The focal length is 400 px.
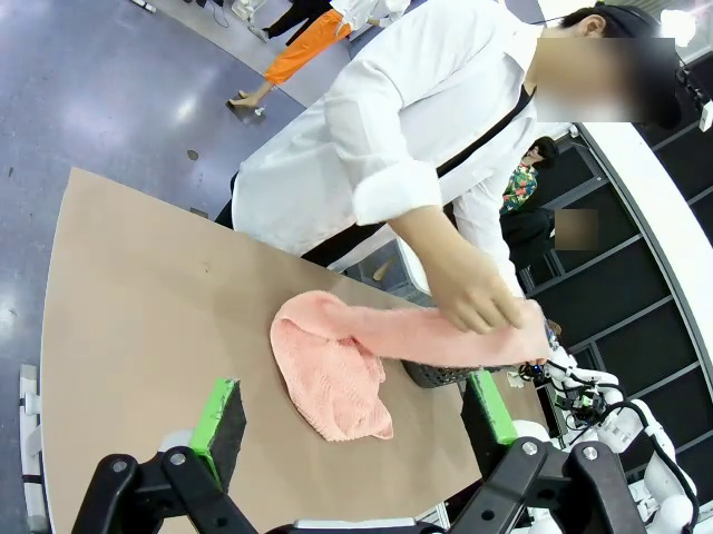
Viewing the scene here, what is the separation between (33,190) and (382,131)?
55.61 inches

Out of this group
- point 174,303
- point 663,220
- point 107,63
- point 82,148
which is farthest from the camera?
point 663,220

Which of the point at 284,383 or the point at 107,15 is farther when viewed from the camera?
the point at 107,15

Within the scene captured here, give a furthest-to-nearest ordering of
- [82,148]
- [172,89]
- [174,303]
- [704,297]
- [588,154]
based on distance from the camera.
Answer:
[588,154], [704,297], [172,89], [82,148], [174,303]

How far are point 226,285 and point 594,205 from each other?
14.323ft

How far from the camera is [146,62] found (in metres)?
2.039

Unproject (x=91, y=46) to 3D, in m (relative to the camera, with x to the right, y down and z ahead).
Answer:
(-1.487, -1.284, 1.668)

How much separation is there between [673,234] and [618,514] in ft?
14.566

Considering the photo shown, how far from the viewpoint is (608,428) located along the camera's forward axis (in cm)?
93.2

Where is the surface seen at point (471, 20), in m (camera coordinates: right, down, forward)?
(0.191, -0.417, 0.556)

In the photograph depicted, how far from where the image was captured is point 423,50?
1.862 ft

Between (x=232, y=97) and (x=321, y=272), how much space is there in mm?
2374

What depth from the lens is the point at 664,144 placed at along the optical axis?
325.6 cm

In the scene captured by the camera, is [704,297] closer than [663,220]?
Yes

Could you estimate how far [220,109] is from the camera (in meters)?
2.516

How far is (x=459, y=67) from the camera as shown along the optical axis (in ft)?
1.972

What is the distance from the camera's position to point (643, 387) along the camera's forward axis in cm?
331.1

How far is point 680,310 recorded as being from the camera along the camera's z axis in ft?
10.247

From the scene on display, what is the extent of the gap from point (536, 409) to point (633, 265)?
7.575 ft

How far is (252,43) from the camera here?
3469mm

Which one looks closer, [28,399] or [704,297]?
[28,399]

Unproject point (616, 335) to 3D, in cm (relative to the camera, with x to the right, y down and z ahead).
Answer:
(273.8, 65.0, 359.4)

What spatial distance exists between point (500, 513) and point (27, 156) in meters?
1.811
